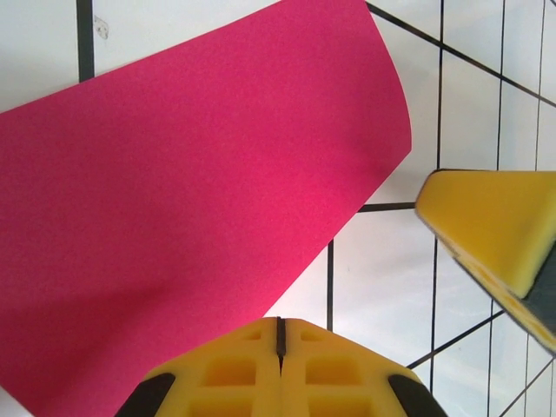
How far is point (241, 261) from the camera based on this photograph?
130mm

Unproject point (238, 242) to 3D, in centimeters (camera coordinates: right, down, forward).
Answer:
(-1.4, 1.2, 12.9)

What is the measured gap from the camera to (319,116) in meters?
0.151

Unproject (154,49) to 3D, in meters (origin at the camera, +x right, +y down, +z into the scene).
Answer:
(-0.038, -0.050, 0.106)

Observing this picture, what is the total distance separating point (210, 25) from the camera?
0.117 metres

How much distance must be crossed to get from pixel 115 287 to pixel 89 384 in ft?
0.094

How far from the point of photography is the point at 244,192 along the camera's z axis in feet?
0.425

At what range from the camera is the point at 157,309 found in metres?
0.111

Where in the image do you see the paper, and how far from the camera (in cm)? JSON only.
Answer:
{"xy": [190, 192], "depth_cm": 11.6}

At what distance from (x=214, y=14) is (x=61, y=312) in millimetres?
106

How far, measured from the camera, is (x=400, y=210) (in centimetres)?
19.4

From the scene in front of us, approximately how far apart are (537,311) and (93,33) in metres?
0.140

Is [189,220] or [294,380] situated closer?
[294,380]

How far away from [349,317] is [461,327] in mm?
134

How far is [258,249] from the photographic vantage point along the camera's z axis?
13.5 centimetres

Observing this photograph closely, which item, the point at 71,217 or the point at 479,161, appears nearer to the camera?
the point at 71,217

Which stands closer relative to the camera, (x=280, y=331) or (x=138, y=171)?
(x=280, y=331)

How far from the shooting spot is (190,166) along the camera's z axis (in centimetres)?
11.6
